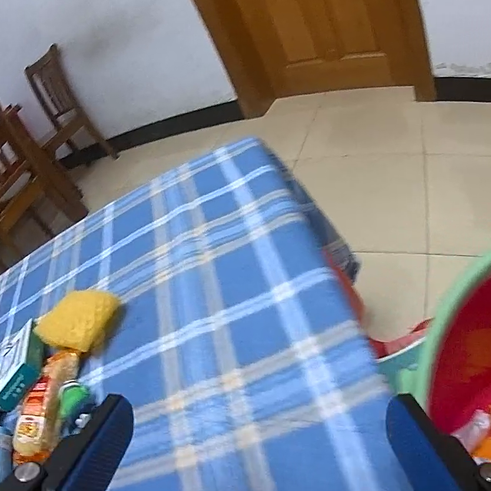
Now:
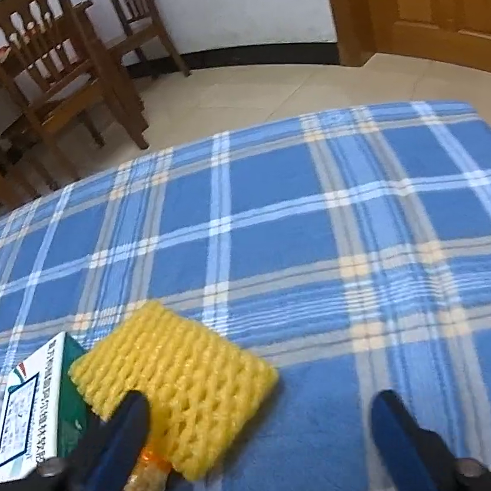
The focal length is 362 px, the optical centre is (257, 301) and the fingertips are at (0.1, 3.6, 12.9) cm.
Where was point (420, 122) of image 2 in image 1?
[215, 161]
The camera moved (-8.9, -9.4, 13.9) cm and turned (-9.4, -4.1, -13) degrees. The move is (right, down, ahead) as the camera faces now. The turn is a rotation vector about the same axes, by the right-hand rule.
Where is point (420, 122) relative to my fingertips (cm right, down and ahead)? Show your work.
Match in image 1: (215, 161)
Lens distortion: too large to triangulate
Estimated depth ≈ 21.1 cm
Right of the camera ≈ 11.3 cm
Down from the camera ≈ -12.5 cm
Offset = (right, down, depth) − fingertips = (11.3, -12.5, 21.1) − (0.1, 3.6, 12.9) = (11.2, -16.1, 8.2) cm
Between the fingers? no
